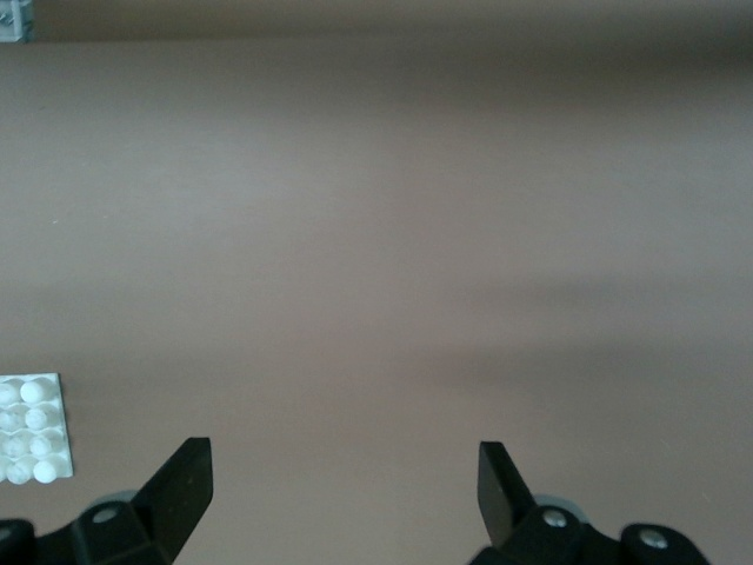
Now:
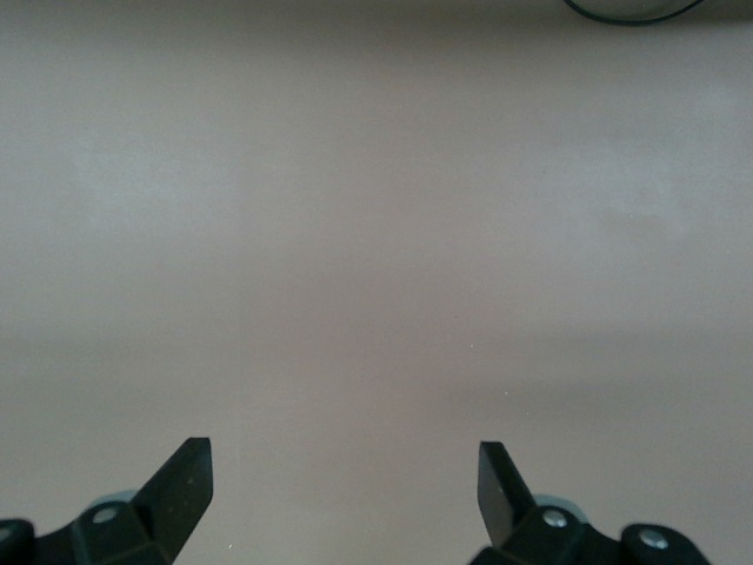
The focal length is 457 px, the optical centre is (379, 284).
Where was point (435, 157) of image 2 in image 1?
[635, 227]
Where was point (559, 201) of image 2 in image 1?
out of view
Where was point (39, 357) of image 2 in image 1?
hidden
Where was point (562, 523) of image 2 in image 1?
on the gripper
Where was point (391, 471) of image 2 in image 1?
out of view
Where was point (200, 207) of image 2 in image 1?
[358, 292]
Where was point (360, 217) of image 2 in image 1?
[544, 299]
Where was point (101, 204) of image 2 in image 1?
[247, 290]
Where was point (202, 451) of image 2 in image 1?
on the gripper
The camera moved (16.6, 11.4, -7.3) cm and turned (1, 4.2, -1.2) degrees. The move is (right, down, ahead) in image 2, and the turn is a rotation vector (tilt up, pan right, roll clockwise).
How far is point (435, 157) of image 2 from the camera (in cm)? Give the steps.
Same point in image 1: (635, 227)
Lens distortion: small
With the camera's turn undone = (635, 227) rotated by (-1, -4.2, 1.2) degrees = (593, 242)
Disparity in x = 593 - 435 = 158 px
Pixels from centre = 593 - 379 = 214 px
Depth = (focal length * move right - pixels from centre * move ahead) / disparity = (457 * 16.6 - 214 * (-7.3)) / 158 = (7586.2 - (-1562.2)) / 158 = 9148.4 / 158 = 57.9 cm
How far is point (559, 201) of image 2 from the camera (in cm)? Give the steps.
Same point in image 1: out of view, so can't triangulate
Estimated depth: about 58.1 cm
